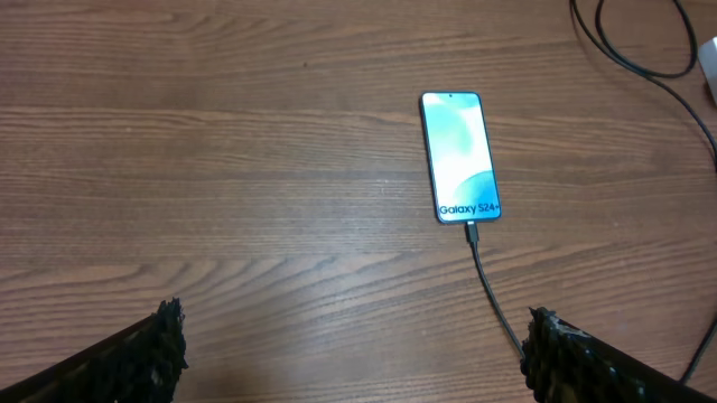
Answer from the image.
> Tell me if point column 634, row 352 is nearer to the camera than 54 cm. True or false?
true
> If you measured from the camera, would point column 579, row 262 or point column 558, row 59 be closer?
point column 579, row 262
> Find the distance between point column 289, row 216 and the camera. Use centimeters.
around 37.6 cm
